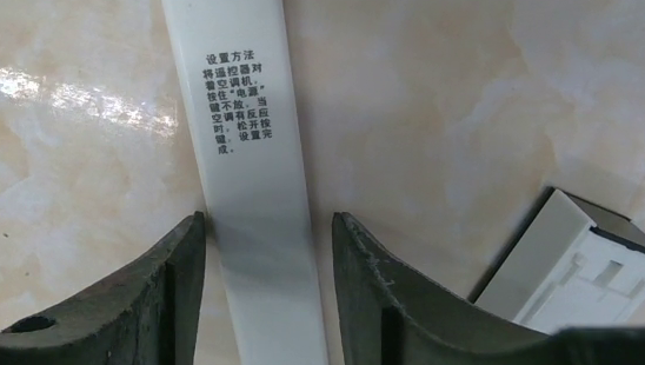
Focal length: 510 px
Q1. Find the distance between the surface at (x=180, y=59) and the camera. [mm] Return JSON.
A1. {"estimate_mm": 127}

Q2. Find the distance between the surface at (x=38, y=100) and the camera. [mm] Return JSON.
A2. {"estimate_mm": 129}

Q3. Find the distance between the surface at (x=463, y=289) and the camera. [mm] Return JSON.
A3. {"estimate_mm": 167}

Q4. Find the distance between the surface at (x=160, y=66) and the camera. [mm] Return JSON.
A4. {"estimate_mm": 128}

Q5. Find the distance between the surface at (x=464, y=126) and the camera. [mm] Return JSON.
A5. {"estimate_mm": 142}

